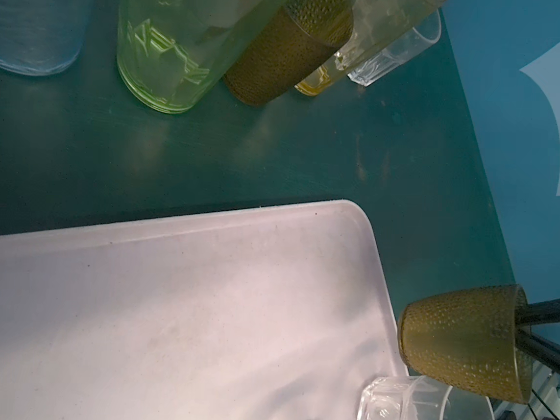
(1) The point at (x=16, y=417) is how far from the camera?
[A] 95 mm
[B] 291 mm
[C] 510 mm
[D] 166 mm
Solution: [D] 166 mm
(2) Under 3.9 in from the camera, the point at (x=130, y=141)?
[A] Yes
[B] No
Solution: [B] No
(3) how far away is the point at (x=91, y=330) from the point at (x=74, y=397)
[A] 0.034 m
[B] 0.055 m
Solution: [A] 0.034 m
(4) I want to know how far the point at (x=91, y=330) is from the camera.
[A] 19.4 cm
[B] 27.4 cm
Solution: [A] 19.4 cm
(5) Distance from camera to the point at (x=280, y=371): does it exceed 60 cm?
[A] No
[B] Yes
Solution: [A] No
